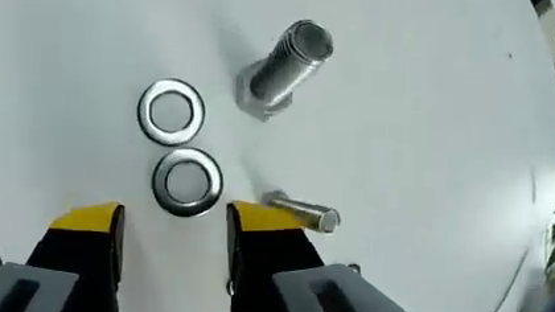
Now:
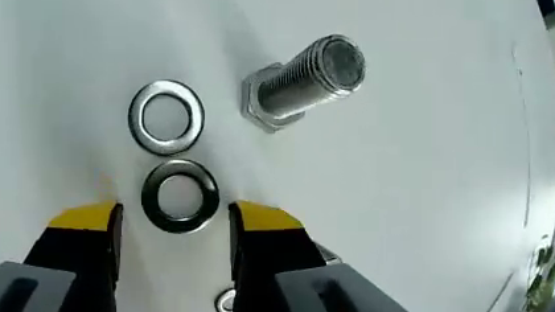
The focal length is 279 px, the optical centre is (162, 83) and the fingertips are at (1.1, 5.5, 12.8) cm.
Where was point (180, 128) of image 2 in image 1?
[184, 121]
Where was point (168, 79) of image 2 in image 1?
[171, 79]
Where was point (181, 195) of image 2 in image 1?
[188, 180]
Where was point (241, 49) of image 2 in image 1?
[233, 48]
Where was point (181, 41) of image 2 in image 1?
[181, 46]
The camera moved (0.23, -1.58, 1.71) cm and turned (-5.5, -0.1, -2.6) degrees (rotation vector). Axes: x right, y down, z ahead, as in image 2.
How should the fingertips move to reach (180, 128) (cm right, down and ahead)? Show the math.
Same point in image 1: (184, 121)
Lens distortion: small
With the camera's turn undone = (184, 121) rotated by (5.5, 0.1, 2.6) degrees = (183, 95)
Disparity in y = 95 - 128 = -33 px
Pixels from centre = 95 - 83 = 12 px
Depth = (focal length * move down - pixels from centre * move ahead) / disparity = (279 * (-1.58) - 12 * 1.71) / (-33) = (-440.82 - 20.52) / (-33) = -461.34 / (-33) = 14.0 cm
Right of the camera = (x - centre x) * depth / focal length = (180 - 162) * 14.0 / 279 = 0.9 cm
Down from the camera = (y - centre y) * depth / focal length = (128 - 83) * 14.0 / 279 = 2.3 cm
Offset = (right, down, depth) - fingertips = (0.9, 2.3, 14.0) - (1.1, 5.5, 12.8) = (-0.2, -3.2, 1.2) cm
If I closed now, would that point be between the fingertips? no
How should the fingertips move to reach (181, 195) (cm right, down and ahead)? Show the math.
Same point in image 1: (188, 180)
Lens distortion: small
With the camera's turn undone = (188, 180) rotated by (5.5, 0.1, 2.6) degrees = (184, 152)
Disparity in y = 152 - 195 = -43 px
Pixels from centre = 152 - 83 = 69 px
Depth = (focal length * move down - pixels from centre * move ahead) / disparity = (279 * (-1.58) - 69 * 1.71) / (-43) = (-440.82 - 117.99) / (-43) = -558.81 / (-43) = 13.0 cm
Right of the camera ≈ 0.9 cm
Down from the camera ≈ 5.6 cm
Offset = (right, down, depth) - fingertips = (0.9, 5.6, 13.0) - (1.1, 5.5, 12.8) = (-0.2, 0.1, 0.2) cm
If I closed now, would that point be between the fingertips? yes
